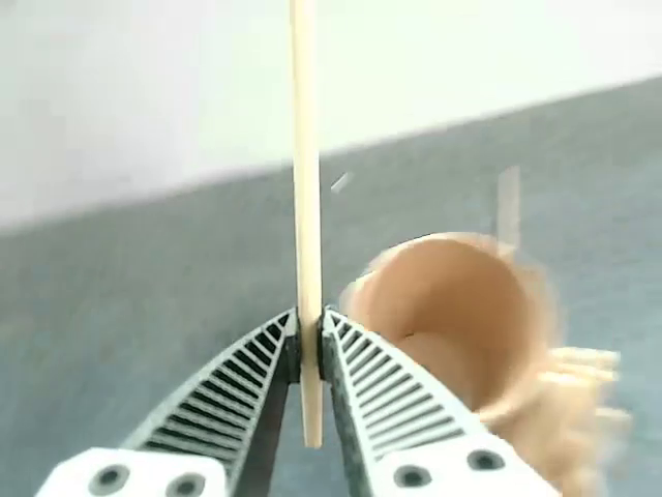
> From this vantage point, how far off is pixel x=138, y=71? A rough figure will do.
39 centimeters
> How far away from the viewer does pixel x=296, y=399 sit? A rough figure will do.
34 centimeters
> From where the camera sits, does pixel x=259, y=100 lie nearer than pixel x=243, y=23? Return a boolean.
false
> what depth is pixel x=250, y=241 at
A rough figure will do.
44 centimeters
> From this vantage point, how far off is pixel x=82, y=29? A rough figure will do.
35 centimeters
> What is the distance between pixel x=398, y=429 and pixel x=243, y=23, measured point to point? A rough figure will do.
37 centimeters
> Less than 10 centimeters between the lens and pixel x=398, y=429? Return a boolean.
true
